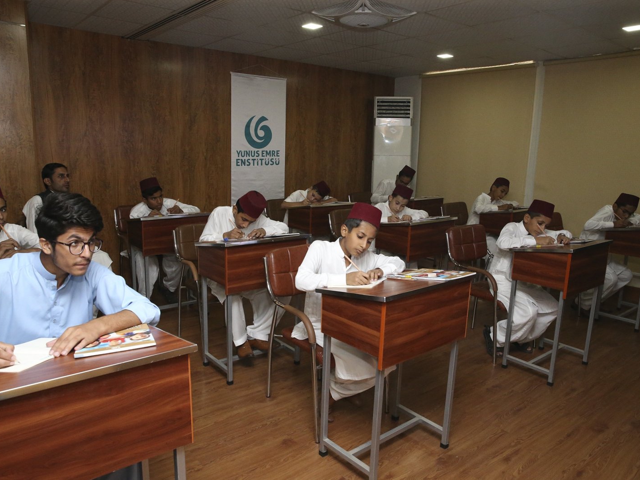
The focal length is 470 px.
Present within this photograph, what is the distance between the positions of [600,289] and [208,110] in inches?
190

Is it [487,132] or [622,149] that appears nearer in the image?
[622,149]

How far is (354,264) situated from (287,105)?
476 cm

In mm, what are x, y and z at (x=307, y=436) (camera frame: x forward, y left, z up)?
(2679, 71, -1114)

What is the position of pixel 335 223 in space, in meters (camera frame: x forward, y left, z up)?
(5.18, -0.17, 0.18)

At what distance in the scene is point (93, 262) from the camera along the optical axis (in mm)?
1814

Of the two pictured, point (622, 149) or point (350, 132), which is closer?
point (622, 149)

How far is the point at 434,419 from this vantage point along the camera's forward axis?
291 centimetres

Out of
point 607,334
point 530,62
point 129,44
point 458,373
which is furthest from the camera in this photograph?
point 530,62

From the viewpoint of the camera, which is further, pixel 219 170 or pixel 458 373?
pixel 219 170

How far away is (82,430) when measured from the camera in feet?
4.30

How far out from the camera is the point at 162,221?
4.34m

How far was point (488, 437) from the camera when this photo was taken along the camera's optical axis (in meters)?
2.73

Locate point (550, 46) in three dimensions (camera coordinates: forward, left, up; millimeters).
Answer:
(5419, -2624, 2203)

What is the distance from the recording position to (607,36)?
489 cm

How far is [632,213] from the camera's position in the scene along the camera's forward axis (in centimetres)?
500

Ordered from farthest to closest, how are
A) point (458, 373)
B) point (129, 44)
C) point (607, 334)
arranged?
point (129, 44) > point (607, 334) > point (458, 373)

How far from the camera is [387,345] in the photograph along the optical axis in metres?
2.11

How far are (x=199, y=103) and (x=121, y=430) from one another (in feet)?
17.3

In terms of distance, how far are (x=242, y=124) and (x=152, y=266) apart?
2476 millimetres

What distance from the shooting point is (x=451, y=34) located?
500cm

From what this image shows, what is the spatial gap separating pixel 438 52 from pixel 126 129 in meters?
3.91

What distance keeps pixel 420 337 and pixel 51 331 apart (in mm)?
1574
